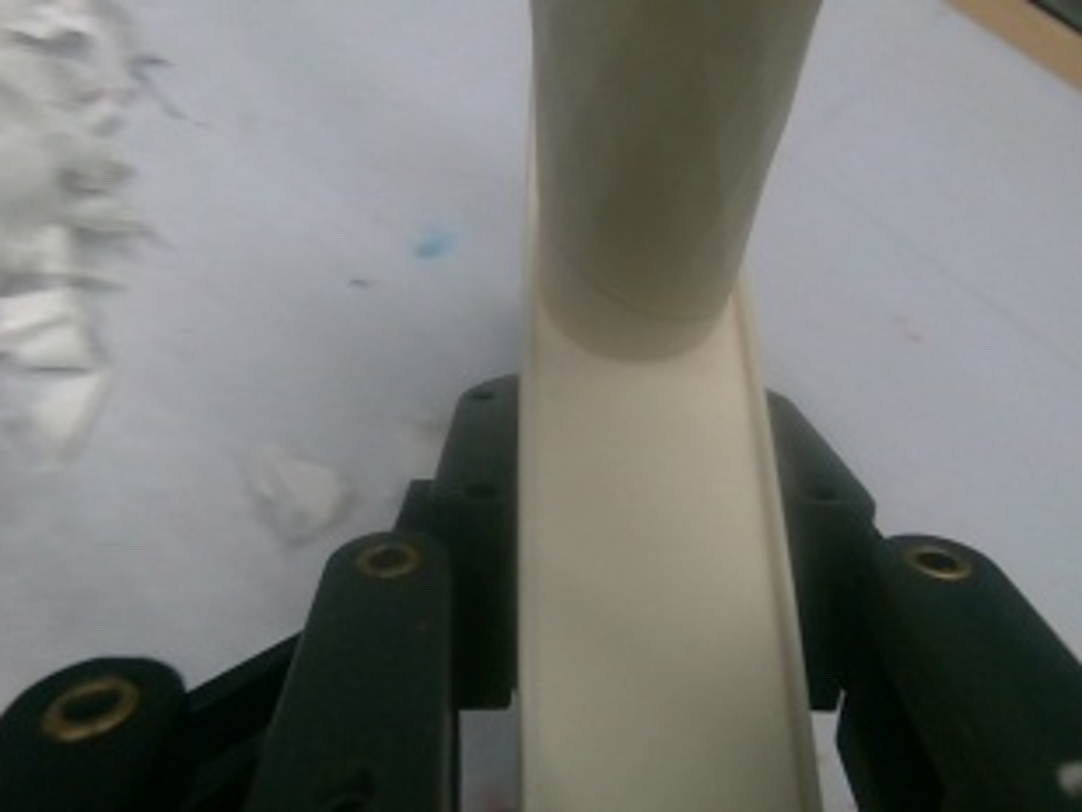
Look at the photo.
From where this photo was taken, how far away is the small white scrap at pixel (302, 495)?
(A) 15.8 centimeters
(B) 4.5 centimeters
(C) 2.4 centimeters
(D) 8.4 centimeters
A

How wide should I open the fingers to get around the small white scrap at pixel (302, 495) in cm?
1.6 centimeters

